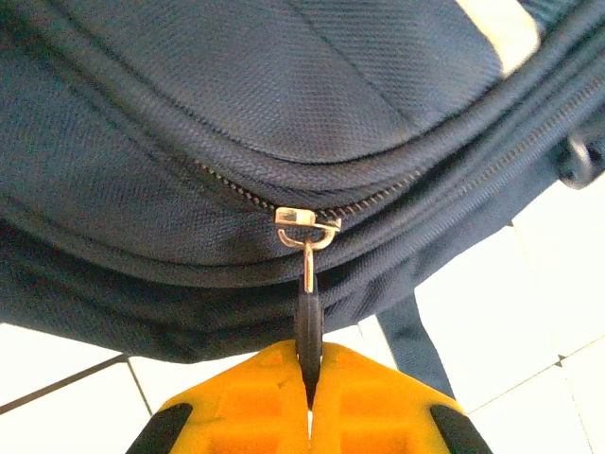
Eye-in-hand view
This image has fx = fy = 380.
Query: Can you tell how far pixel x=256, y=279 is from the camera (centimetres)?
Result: 11.5 cm
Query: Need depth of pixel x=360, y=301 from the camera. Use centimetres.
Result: 14.1 cm
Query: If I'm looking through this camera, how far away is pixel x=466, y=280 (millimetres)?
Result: 191 mm
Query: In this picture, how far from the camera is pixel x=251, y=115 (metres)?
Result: 0.087 m
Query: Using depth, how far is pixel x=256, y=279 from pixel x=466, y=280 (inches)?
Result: 4.9 in
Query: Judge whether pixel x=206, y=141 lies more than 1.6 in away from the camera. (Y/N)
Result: Y
